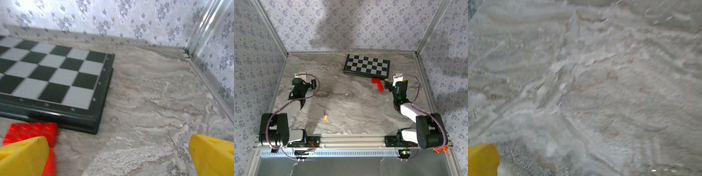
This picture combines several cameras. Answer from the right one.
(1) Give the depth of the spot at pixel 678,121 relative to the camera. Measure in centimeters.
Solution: Around 22.2 centimeters.
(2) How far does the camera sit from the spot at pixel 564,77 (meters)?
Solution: Looks like 0.272 meters.
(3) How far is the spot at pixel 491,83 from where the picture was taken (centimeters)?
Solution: The camera is 27.9 centimeters from the spot at pixel 491,83.
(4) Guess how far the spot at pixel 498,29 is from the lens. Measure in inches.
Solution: Depth: 13.4 inches.
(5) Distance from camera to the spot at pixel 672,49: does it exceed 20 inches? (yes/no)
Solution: No
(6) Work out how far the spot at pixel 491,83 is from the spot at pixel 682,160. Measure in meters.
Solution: It's about 0.234 meters.
